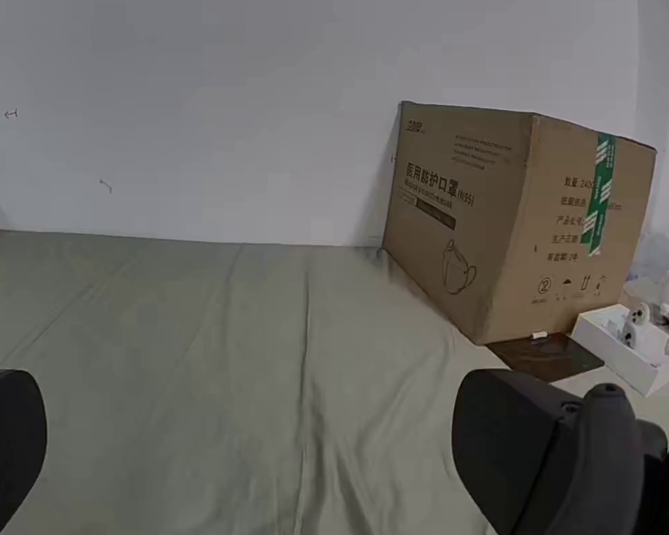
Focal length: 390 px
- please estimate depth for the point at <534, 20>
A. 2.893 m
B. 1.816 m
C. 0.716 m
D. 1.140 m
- D
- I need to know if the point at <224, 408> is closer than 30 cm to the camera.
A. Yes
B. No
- B
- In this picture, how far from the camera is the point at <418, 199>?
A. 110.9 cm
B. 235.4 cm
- A
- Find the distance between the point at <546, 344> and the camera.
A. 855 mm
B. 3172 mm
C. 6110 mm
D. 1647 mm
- A
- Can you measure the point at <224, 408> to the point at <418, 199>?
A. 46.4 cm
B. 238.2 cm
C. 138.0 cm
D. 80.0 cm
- D
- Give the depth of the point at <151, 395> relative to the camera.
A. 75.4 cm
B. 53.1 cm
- B
